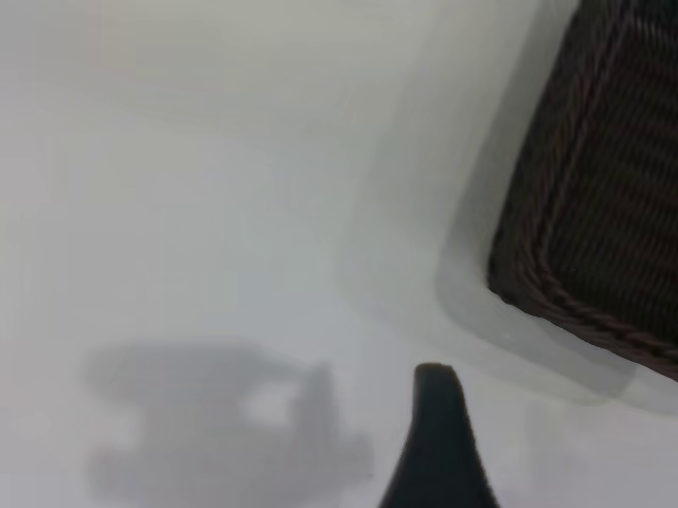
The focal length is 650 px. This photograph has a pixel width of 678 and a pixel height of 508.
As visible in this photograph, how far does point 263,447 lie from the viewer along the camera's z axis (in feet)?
1.24

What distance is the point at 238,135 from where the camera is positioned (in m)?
0.41

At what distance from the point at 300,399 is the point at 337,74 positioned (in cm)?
21.4

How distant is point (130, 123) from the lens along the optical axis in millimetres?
402

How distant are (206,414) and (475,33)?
0.32m

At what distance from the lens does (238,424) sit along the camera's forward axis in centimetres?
37.7

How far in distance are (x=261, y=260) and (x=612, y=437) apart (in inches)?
9.92

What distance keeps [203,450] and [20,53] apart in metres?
0.26

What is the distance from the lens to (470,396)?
408 mm

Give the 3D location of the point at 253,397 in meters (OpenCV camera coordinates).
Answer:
(-0.054, 0.080, 0.382)

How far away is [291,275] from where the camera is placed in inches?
15.82

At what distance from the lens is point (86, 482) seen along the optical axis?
35.5 centimetres

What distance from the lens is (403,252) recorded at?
1.374 ft

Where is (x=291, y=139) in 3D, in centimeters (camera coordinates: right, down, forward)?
(-3.5, -8.0, 42.0)

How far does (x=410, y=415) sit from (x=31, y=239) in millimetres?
246

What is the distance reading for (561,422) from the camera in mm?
416

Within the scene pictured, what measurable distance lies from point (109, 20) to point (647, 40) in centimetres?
35.7

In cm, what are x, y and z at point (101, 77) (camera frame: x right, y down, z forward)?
(-15.1, -11.4, 40.5)
